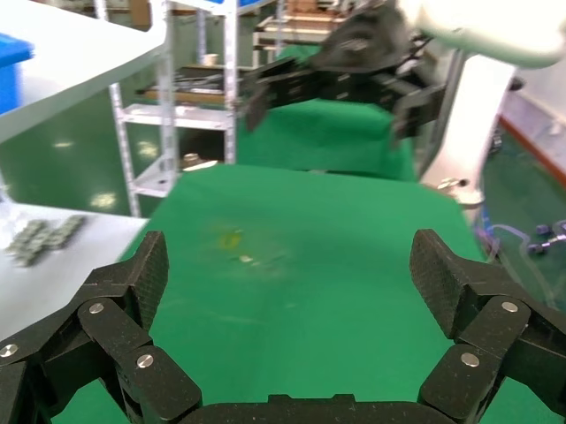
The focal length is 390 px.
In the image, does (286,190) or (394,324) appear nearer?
(394,324)

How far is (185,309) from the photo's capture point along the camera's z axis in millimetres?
530

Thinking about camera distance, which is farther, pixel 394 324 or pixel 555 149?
pixel 555 149

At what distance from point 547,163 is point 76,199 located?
3370mm

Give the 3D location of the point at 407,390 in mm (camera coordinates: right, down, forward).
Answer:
(145, 210, 456)

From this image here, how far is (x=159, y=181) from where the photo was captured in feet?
5.879

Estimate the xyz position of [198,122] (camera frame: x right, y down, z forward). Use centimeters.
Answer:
(-34.7, -36.7, 155.9)

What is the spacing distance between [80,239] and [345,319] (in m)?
0.614

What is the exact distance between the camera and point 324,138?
1618 mm

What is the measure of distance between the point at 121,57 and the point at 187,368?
477 millimetres

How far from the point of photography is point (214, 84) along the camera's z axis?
172.1 centimetres

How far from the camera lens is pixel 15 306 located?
0.651m

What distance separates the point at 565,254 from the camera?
7.239 ft

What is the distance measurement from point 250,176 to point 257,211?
0.497ft

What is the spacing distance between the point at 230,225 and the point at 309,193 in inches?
8.18

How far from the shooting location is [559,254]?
2.202m

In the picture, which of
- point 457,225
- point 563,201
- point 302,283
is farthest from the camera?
point 563,201

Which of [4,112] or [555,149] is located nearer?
[4,112]

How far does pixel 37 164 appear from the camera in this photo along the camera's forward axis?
2504 millimetres

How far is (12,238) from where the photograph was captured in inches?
32.05

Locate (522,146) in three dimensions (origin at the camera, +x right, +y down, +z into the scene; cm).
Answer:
(208.9, -57.7, 348.0)

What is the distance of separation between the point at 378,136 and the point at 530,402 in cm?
128.6

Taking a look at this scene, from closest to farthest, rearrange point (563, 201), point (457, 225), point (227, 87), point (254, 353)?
point (254, 353)
point (457, 225)
point (227, 87)
point (563, 201)
